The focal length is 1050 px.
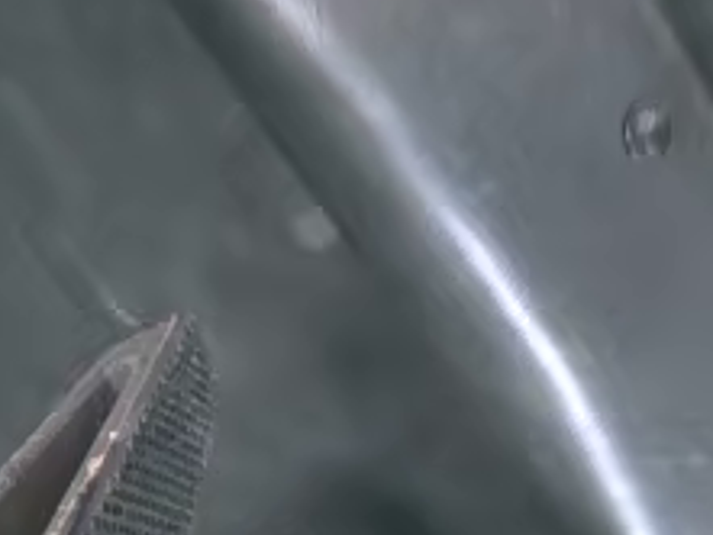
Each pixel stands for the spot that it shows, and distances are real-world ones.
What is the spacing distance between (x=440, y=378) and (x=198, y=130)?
0.06 metres

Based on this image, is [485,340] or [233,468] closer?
[485,340]

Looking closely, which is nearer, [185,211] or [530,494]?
[185,211]

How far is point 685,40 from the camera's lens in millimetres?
191

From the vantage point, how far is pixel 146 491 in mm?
103

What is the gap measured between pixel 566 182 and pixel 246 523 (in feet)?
0.32

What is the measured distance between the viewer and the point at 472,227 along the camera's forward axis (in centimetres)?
15.0

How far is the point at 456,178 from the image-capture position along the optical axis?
148 mm

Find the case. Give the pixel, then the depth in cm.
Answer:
[530, 246], 15.1 cm

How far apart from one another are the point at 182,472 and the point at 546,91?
0.251 ft

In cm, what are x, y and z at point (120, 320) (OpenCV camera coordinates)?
(-4.1, 1.0, 19.4)

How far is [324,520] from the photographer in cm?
20.8

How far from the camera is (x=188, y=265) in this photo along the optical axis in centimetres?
19.3

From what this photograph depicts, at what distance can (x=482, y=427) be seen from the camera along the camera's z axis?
0.21 metres

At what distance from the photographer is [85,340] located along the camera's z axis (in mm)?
195

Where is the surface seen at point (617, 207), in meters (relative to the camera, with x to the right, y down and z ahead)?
(0.040, -0.009, 0.157)

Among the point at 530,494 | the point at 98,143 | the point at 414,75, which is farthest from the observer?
the point at 530,494

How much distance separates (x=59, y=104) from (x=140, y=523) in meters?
0.10
